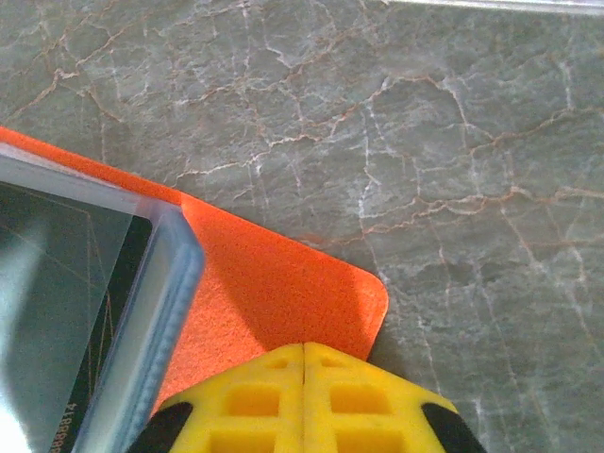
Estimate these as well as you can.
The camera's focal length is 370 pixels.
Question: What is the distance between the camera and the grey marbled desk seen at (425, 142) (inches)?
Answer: 3.8 in

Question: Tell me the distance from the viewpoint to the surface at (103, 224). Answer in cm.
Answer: 11.5 cm

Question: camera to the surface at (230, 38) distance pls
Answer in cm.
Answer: 12.3 cm

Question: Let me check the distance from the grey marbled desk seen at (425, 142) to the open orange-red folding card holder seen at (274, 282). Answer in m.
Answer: 0.056 m

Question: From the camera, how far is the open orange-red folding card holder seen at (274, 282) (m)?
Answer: 0.105 m

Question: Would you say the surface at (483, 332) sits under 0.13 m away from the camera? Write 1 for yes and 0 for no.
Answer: 1

